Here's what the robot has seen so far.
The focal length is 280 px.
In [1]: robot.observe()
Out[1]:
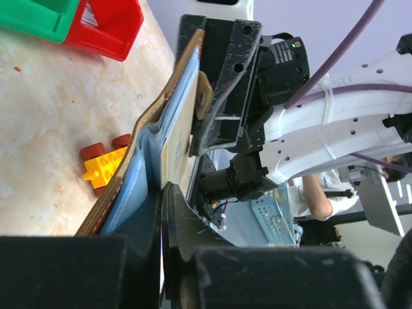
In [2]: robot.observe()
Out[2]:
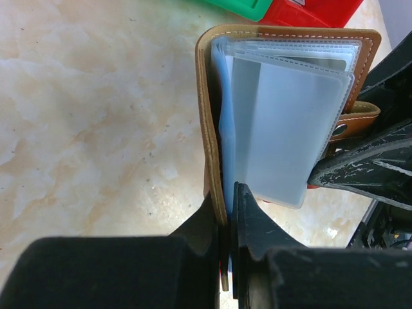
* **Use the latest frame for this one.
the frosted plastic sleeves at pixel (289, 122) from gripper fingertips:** 0.047 m
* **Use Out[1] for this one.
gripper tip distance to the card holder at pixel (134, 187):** 0.052 m
